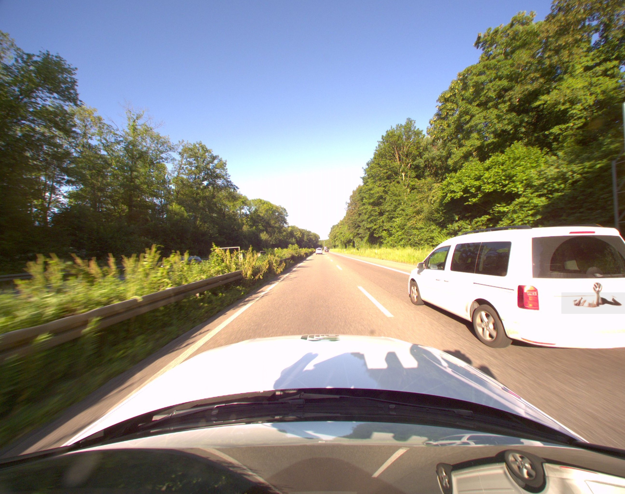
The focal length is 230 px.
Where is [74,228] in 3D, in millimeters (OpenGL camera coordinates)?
(-21746, 1494, -20967)

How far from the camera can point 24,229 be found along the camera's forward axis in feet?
53.7

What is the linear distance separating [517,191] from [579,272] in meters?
15.4

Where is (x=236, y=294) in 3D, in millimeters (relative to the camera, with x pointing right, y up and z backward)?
(-2559, -1543, -7491)

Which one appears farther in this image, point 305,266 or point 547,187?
point 305,266

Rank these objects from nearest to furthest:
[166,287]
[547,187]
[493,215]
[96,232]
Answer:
[166,287] < [547,187] < [493,215] < [96,232]

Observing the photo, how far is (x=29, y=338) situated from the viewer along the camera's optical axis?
2.41m

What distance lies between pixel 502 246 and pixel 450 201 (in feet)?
63.3

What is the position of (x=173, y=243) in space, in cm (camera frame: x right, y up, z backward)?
(-1929, 30, -3157)

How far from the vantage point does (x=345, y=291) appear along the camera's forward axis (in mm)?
8675

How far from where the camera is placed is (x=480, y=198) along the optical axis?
56.0 ft

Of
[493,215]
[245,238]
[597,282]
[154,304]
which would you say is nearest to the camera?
[597,282]

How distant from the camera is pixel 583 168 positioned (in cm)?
1127

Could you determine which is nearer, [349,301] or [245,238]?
[349,301]

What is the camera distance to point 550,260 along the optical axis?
2.74 meters

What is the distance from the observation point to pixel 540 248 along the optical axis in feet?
9.35

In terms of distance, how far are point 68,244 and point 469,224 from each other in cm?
3507

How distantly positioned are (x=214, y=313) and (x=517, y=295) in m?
5.74

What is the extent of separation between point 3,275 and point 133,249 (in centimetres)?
1105

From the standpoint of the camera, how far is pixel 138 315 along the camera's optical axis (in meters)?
3.91

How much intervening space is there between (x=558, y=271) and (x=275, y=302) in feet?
19.6

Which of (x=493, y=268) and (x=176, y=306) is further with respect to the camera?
(x=176, y=306)

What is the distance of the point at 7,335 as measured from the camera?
7.13 feet
